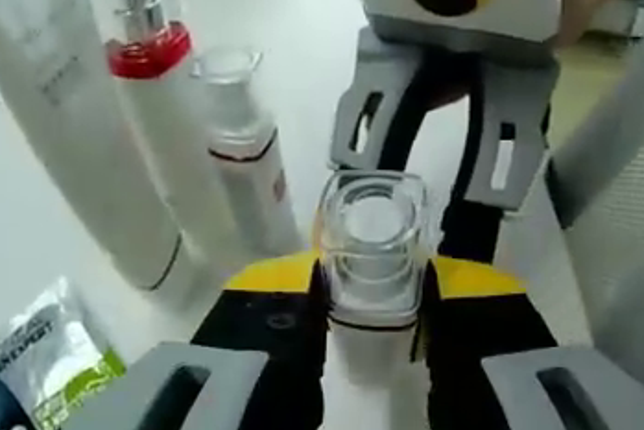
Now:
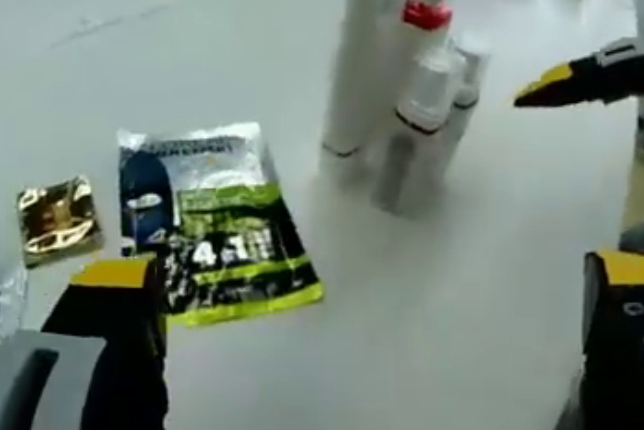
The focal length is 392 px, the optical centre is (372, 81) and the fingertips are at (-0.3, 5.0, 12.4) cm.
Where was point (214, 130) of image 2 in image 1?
[29, 307]
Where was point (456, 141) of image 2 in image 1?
[277, 173]
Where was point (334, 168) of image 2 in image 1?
[161, 296]
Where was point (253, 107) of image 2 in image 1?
[61, 249]
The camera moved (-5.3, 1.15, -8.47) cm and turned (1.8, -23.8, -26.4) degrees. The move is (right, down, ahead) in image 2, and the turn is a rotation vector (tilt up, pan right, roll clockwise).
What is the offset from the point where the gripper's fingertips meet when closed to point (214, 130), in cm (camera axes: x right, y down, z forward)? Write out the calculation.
In image 1: (29, 307)
Lens distortion: too large to triangulate
Depth ≈ 30.4 cm
Right of the camera ≈ -13.0 cm
Down from the camera ≈ 4.0 cm
Offset = (right, down, depth) - fingertips = (-13.0, 4.0, 30.4) - (-0.3, 5.0, 12.4) = (-12.7, -1.0, 18.0) cm
Between the fingers? no
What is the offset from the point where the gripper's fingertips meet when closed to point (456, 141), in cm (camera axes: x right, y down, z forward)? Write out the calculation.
In image 1: (277, 173)
Lens distortion: too large to triangulate
Depth ≈ 27.8 cm
Right of the camera ≈ 6.1 cm
Down from the camera ≈ 4.4 cm
Offset = (right, down, depth) - fingertips = (6.1, 4.4, 27.8) - (-0.3, 5.0, 12.4) = (6.4, -0.6, 15.4) cm
Between the fingers? no
